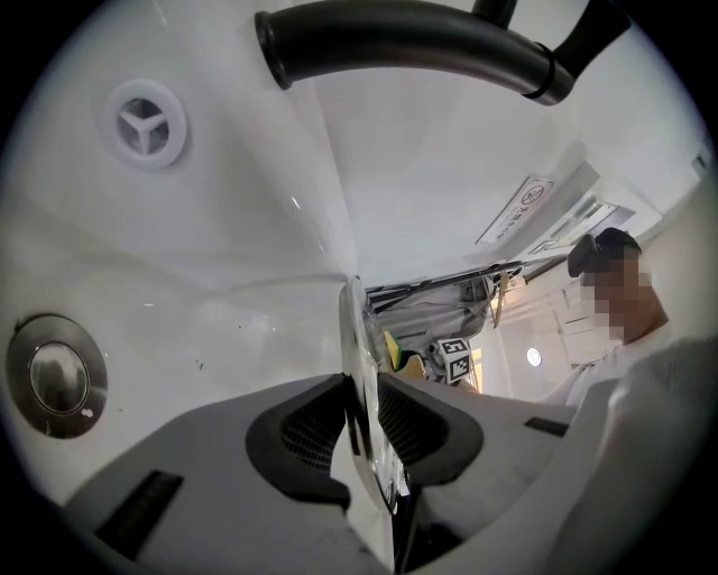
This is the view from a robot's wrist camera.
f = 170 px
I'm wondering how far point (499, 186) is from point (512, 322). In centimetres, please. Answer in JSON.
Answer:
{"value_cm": 586.6}
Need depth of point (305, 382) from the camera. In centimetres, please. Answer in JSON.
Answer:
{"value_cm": 8.8}
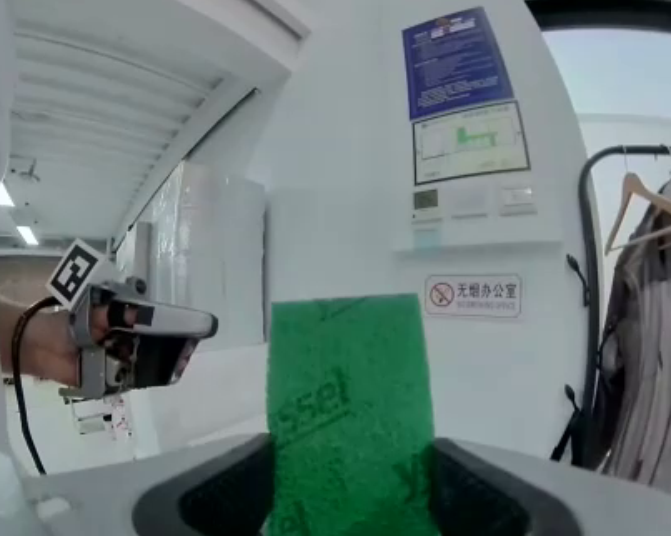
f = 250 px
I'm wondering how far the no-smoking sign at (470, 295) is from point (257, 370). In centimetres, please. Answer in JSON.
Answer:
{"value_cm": 77.6}
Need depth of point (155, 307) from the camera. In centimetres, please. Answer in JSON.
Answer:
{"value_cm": 20.6}
